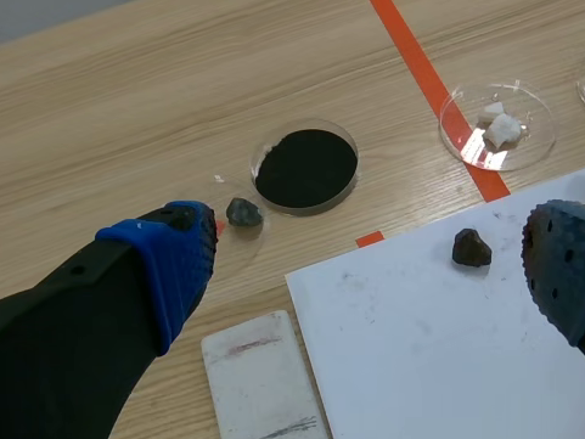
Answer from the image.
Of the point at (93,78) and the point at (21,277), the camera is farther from the point at (93,78).
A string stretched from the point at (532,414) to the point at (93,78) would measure 19.3 inches.
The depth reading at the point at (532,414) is 10.7 inches.
